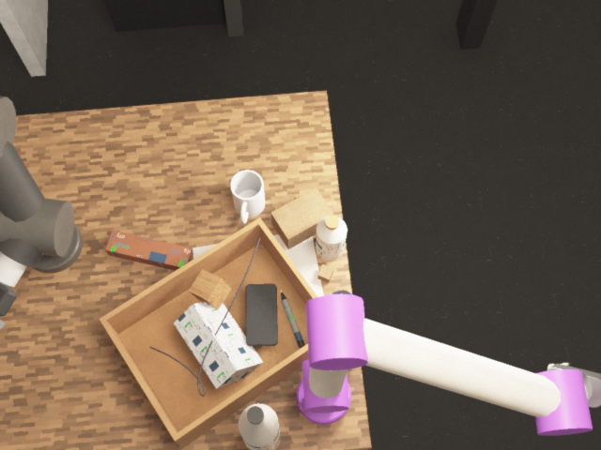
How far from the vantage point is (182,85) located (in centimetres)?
302.6

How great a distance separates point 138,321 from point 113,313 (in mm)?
121

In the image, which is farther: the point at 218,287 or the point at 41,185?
the point at 41,185

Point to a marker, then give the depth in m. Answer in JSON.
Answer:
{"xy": [292, 321], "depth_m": 1.744}

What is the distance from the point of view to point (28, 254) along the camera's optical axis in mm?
1442

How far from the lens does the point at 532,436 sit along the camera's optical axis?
2.536 m

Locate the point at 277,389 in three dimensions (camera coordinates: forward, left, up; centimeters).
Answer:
(170.6, 5.0, -35.5)

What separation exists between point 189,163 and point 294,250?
34.0 centimetres

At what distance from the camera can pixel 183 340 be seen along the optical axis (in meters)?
1.742

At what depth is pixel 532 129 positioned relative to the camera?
116.44 inches

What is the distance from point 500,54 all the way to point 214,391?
77.60 inches

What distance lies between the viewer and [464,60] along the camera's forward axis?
10.080ft

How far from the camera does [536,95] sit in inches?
118.67

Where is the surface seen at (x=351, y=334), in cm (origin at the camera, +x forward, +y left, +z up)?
(114.7, -7.4, -15.9)

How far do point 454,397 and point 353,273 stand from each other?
0.535m

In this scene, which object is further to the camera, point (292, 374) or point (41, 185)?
point (41, 185)

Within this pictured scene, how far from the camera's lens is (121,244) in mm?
1792

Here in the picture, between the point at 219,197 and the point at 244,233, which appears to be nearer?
the point at 244,233
